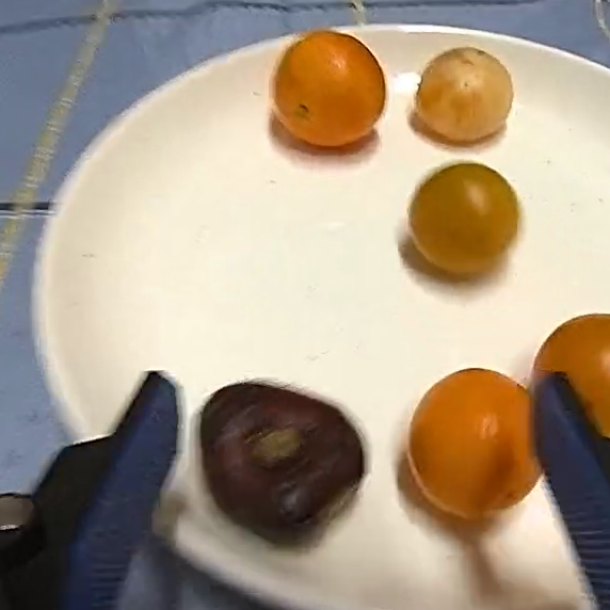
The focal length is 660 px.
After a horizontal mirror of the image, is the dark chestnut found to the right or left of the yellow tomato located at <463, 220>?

Right.

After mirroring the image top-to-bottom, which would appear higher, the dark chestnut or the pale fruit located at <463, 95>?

The dark chestnut.

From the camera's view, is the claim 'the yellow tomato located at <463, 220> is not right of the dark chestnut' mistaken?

Yes.

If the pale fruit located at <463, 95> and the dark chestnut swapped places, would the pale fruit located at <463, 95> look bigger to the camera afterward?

Yes.

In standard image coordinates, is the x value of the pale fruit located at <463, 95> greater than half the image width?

Yes.

